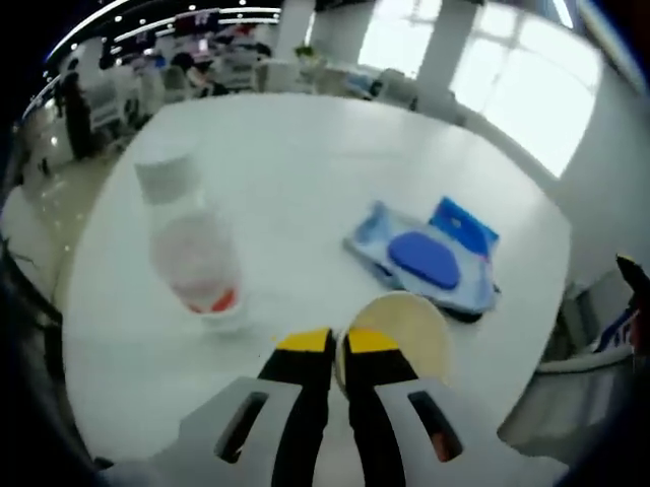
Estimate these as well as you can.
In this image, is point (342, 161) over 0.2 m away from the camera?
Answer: yes
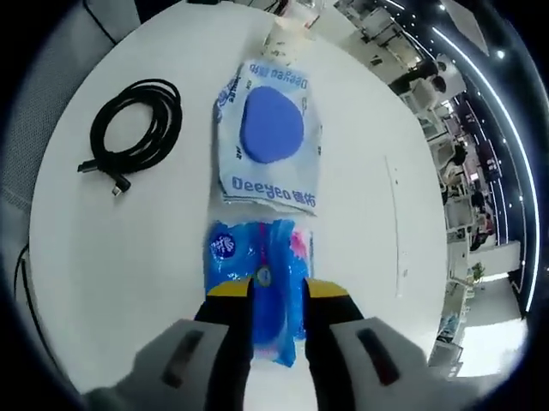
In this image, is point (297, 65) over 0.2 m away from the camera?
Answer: yes
